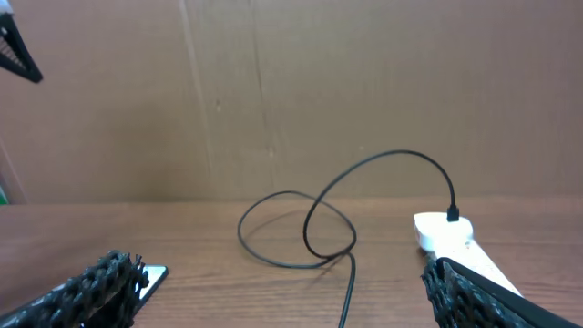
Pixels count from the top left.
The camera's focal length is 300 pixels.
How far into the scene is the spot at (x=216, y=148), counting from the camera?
670 mm

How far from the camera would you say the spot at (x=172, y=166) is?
711 mm

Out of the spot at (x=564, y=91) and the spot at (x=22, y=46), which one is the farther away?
the spot at (x=564, y=91)

